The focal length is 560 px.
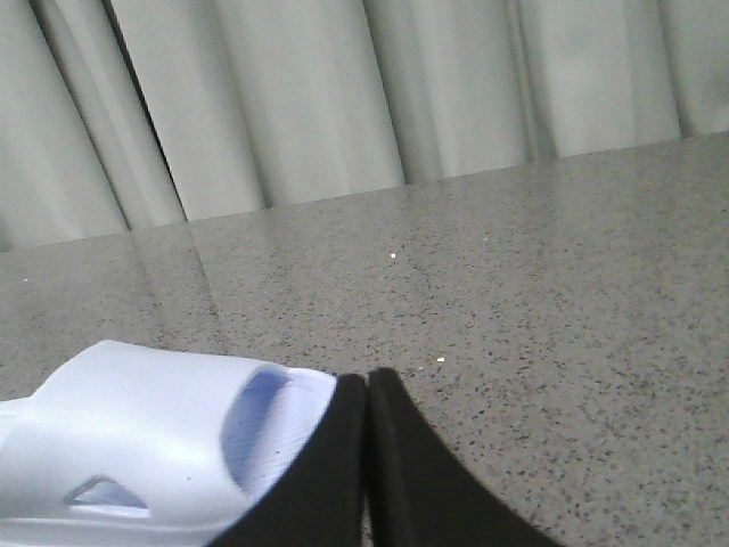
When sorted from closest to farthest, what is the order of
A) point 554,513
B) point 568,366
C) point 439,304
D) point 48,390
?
1. point 554,513
2. point 48,390
3. point 568,366
4. point 439,304

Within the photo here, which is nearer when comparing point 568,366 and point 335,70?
point 568,366

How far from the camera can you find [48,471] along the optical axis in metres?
0.20

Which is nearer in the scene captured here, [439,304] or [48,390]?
[48,390]

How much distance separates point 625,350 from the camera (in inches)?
10.67

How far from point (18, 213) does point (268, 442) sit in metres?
0.62

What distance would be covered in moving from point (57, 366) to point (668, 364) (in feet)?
1.21

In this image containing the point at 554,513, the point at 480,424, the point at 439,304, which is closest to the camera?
the point at 554,513

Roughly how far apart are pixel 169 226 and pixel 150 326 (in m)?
0.29

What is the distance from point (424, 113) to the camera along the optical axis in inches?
24.30

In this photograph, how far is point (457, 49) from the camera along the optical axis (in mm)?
576

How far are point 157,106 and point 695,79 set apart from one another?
572 mm

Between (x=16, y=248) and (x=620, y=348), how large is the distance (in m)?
0.72

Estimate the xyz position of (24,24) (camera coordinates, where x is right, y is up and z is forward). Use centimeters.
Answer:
(-36.8, 25.3, 59.9)

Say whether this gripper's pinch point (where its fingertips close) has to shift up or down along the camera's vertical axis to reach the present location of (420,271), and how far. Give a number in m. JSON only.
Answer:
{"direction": "up", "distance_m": 0.024}

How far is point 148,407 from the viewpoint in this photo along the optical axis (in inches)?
8.40

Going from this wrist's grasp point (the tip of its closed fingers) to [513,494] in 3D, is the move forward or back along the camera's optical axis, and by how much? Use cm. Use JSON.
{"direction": "forward", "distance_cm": 8.8}

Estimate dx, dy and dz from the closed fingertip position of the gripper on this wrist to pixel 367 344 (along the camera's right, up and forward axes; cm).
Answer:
(-0.2, -1.7, 20.7)

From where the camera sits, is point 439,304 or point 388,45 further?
point 388,45

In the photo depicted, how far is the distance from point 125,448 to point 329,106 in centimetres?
47.4

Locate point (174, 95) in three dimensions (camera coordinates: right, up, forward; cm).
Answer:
(-21.2, 18.2, 61.4)

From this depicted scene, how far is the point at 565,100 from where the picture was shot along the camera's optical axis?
0.58 metres

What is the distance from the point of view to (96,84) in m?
0.63

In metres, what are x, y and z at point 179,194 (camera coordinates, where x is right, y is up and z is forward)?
(-0.224, 0.080, 0.661)

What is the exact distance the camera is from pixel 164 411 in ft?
0.69

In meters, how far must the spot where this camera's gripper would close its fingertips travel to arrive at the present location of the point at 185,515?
0.11

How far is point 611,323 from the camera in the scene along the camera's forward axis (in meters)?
0.29
